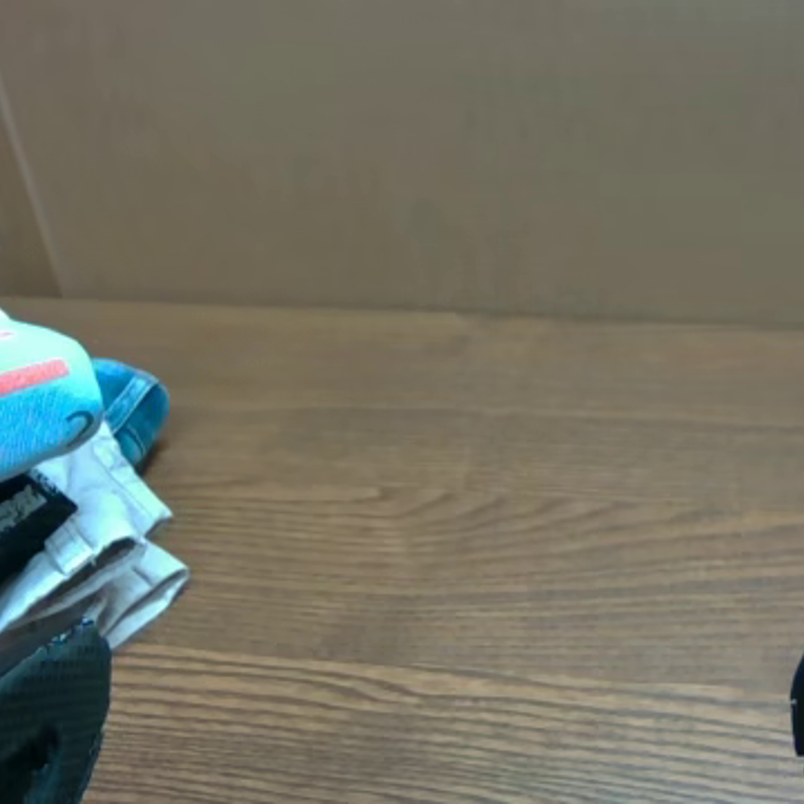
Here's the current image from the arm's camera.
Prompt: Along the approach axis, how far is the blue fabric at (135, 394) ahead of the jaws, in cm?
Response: 29.3 centimetres.

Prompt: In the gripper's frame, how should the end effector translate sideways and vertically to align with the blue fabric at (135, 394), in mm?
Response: 180 millimetres left and 100 millimetres down.

